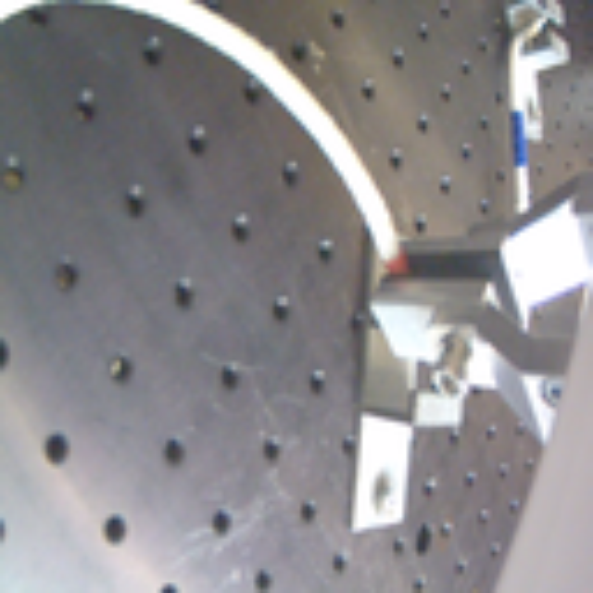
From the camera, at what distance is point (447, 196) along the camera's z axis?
20.0 cm

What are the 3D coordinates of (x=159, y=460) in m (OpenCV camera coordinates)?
(-0.035, 0.032, 0.125)

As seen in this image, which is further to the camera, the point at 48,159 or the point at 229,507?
the point at 229,507

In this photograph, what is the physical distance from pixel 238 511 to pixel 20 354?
0.229ft

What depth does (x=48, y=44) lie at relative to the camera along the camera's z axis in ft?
0.354

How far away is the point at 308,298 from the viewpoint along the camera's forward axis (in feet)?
0.508

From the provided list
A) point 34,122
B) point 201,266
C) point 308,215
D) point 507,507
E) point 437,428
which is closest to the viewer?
point 34,122

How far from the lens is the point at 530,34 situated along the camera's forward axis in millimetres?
249

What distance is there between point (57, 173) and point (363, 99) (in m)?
0.108

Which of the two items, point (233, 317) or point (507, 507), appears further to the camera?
point (507, 507)

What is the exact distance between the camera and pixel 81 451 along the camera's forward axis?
4.43 inches

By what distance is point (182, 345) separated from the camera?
5.10 inches

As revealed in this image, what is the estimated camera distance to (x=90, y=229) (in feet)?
0.377

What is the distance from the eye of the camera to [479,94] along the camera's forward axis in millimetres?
219

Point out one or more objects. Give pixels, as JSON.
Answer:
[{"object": "cable", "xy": [312, 127]}]

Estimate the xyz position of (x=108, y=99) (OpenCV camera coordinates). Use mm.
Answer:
(-48, -39, 117)

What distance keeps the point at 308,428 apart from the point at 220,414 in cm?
3.2
